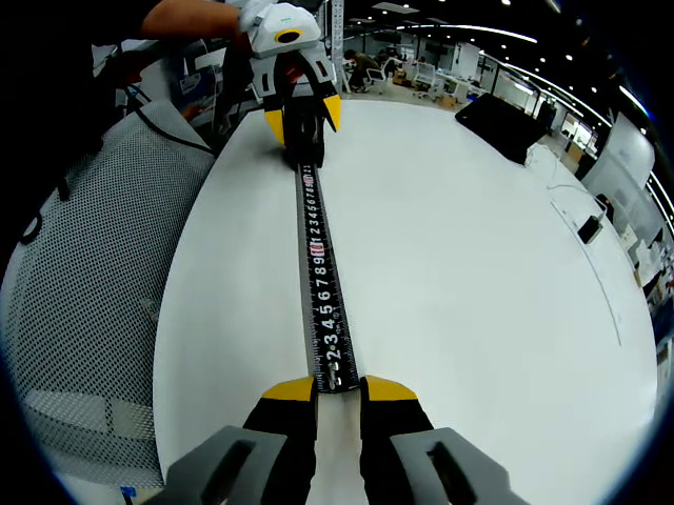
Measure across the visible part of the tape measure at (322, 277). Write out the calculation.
Real size: about 2.6 cm
Edge pixels: (302, 282), (337, 275)
Apparent size = sqrt((337 - 302)^2 + (282 - 275)^2) = 36 px
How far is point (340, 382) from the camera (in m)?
0.114
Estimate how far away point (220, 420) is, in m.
0.106
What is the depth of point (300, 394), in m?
0.083
